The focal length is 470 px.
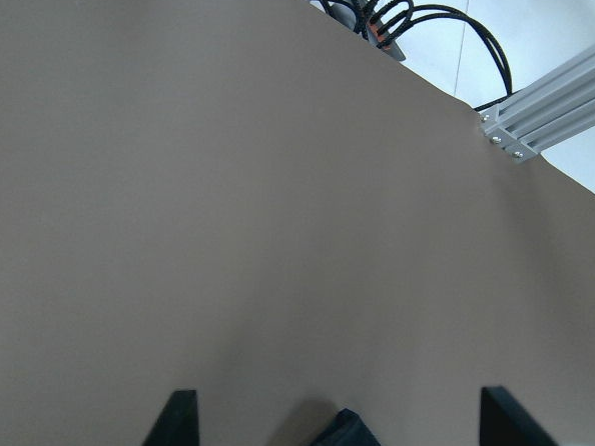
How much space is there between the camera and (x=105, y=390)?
0.844 feet

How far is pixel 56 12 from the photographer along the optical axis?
30.4 centimetres

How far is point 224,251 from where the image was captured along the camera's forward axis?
12.26 inches

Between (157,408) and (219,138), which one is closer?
(157,408)

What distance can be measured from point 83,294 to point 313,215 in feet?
0.543

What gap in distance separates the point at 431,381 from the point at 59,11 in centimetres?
36.8

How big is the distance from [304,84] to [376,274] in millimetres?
165

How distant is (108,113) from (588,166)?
25.62 inches

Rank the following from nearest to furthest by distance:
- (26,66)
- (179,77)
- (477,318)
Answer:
1. (26,66)
2. (179,77)
3. (477,318)

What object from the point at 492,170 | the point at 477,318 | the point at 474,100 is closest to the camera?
the point at 477,318

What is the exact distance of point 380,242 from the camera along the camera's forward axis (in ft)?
1.224

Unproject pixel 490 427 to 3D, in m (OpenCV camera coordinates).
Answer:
(0.056, 0.059, 0.134)

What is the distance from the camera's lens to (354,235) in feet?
1.193

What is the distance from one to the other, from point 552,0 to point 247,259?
2.516ft

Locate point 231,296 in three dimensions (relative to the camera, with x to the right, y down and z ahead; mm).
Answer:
(-43, 48, 304)

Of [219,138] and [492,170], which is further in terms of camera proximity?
[492,170]

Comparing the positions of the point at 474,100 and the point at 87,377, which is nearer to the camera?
the point at 87,377

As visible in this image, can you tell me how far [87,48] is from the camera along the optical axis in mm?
307

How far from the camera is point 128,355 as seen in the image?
0.267m

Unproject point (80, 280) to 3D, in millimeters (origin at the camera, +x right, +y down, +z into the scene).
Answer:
(-124, 33, 267)

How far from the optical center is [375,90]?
41.8 cm

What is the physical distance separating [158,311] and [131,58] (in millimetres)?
173

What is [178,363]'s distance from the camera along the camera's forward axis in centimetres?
27.8
